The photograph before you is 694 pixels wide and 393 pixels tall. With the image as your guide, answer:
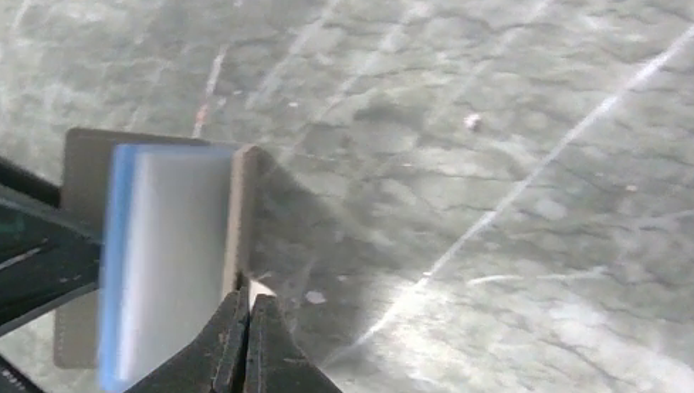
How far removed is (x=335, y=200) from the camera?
0.255m

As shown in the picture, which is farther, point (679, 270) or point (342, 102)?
point (342, 102)

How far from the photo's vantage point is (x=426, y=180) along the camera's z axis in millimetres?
240

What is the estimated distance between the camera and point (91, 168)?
224 millimetres

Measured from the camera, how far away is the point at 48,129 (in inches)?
12.66

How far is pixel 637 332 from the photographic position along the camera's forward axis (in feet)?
0.698

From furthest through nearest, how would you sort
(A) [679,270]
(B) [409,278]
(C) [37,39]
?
(C) [37,39]
(B) [409,278]
(A) [679,270]

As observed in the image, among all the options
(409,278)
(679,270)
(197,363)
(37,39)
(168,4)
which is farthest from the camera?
(37,39)

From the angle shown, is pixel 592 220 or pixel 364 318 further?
pixel 364 318

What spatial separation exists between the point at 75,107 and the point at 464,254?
21.3 centimetres

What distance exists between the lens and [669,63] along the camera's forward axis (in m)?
0.208

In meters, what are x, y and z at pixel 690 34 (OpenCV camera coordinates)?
(0.105, -0.050, 0.206)

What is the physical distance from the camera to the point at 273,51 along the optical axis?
264mm

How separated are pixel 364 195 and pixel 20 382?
0.802 feet

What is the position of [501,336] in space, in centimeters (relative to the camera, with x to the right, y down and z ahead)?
(5.6, 5.2, 23.0)

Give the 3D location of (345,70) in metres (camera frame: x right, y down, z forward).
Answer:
(-0.002, -0.050, 0.252)

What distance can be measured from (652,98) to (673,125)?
0.42 inches

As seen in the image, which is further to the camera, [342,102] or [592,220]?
[342,102]

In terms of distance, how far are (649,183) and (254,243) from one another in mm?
153

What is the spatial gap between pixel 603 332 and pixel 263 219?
139 mm

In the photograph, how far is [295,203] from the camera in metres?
0.262

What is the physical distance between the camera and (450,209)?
23.6 centimetres

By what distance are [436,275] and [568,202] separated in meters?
0.053
